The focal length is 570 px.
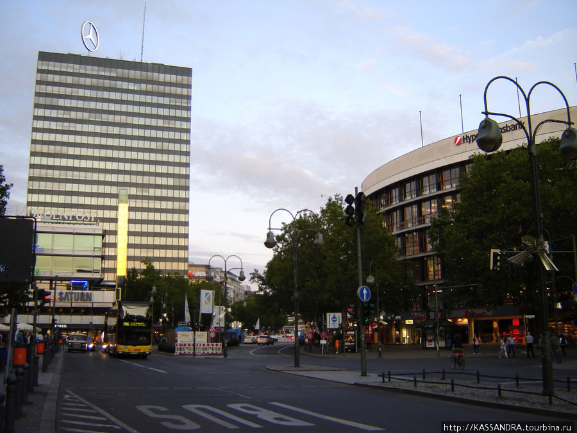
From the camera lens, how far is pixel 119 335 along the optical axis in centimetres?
4159

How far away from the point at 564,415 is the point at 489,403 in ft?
6.78

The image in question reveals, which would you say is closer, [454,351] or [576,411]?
[576,411]

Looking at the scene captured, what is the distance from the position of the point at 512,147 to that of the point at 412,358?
30870 millimetres

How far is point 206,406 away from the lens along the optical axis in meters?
13.6

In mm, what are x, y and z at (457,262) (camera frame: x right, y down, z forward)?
(13707, 3745, 46094)

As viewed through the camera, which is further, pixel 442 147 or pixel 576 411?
pixel 442 147

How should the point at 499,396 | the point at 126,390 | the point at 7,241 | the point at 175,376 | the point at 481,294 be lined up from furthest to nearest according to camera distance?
1. the point at 481,294
2. the point at 175,376
3. the point at 126,390
4. the point at 499,396
5. the point at 7,241

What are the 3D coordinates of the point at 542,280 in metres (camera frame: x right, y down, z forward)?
(6.45, 1.63, 14.45)

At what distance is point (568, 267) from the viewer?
41500mm

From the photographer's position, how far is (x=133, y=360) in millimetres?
40125

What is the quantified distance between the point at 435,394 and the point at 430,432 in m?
5.42

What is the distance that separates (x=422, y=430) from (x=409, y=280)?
181 feet

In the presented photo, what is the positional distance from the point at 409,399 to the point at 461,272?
3310 cm

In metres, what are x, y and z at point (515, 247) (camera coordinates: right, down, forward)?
(17.44, 2.36, 43.59)

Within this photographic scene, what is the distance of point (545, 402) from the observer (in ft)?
40.0

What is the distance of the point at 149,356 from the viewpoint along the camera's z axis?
48.1 m

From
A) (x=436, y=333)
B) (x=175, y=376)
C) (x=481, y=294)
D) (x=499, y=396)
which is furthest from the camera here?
(x=436, y=333)

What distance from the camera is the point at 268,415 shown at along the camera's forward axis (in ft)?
39.2

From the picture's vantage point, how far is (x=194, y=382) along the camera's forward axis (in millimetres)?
20906

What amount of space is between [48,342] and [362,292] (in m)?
25.5

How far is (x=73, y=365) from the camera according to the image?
32.5m

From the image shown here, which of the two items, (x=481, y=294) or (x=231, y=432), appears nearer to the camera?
(x=231, y=432)
